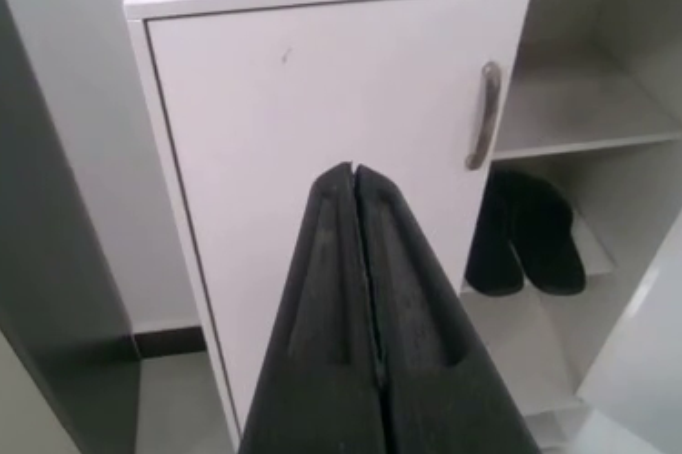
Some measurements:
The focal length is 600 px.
Which is closest to the camera between the outer black slipper at pixel (539, 209) and the metal handle?
metal handle
What's the outer black slipper at pixel (539, 209)'s width? Give it in mm. Number only.
86
